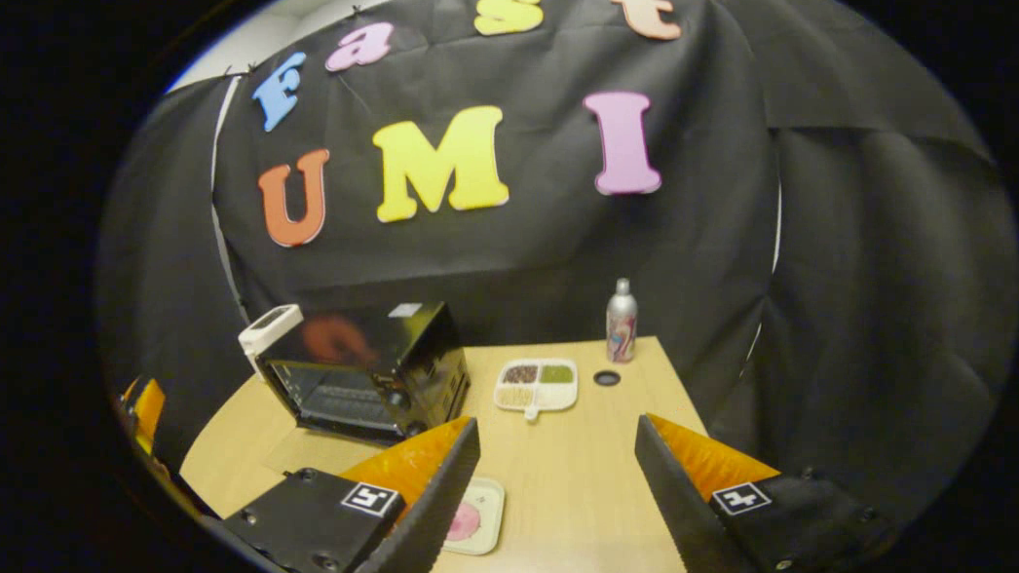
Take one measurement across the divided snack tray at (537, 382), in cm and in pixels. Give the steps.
Real size ≈ 16.8 cm
Opposite edges: (495, 389), (577, 389)
Apparent size = 577 − 495 = 82 px
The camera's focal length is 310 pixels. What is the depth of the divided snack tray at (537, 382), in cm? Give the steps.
Distance = focal length × real size ÷ apparent size = 310 × 16.8 ÷ 82 = 63.5 cm
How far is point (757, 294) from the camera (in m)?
0.815
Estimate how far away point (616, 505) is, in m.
0.340
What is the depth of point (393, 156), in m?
0.637
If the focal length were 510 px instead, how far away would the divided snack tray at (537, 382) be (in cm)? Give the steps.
Distance = focal length × real size ÷ apparent size = 510 × 16.8 ÷ 82 = 104.5 cm
